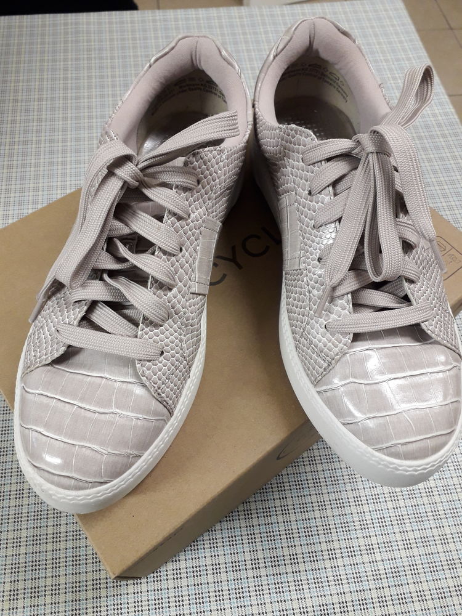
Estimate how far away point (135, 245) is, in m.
0.231
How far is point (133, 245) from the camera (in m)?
0.231
